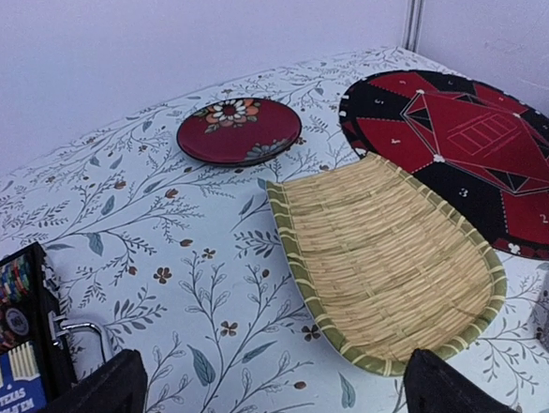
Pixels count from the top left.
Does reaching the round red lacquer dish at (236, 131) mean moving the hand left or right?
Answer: Left.
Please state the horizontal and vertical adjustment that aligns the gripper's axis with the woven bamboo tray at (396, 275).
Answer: Right: 101 millimetres / down: 70 millimetres.
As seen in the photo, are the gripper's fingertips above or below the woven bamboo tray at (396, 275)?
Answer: Below.
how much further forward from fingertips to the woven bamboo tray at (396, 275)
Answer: 140 millimetres.
